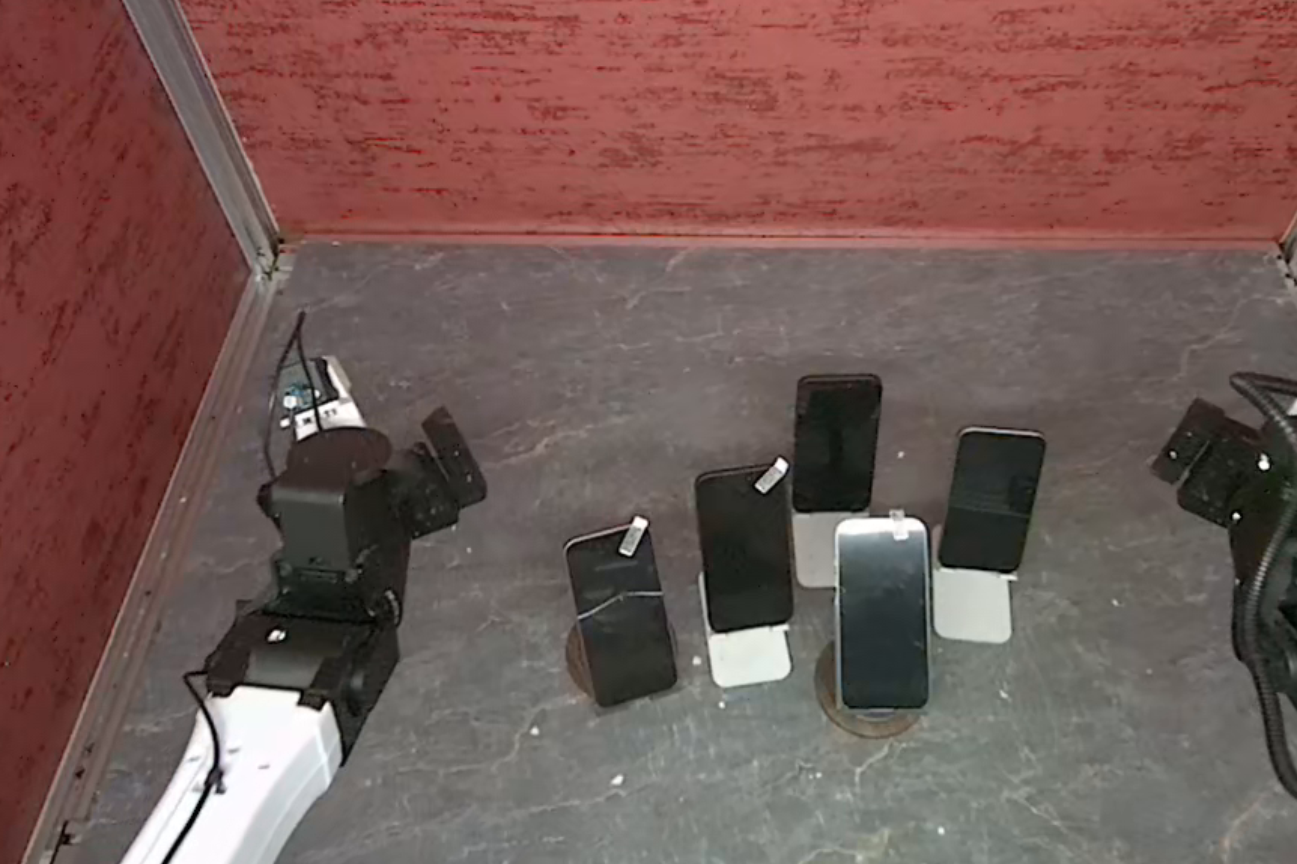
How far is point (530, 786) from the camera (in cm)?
86.3
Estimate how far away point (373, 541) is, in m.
0.626
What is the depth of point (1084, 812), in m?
0.850
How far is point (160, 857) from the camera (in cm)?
47.4
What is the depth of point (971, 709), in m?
0.904
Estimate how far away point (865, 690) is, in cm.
84.0
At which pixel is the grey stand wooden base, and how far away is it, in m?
(859, 723), 0.887 m
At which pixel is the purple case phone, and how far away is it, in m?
(616, 592), 0.854 m
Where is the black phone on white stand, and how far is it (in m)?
(751, 498), 0.846 m
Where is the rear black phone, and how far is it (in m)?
(837, 422), 1.096 m
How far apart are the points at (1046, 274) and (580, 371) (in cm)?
52.6
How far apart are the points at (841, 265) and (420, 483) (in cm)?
61.8
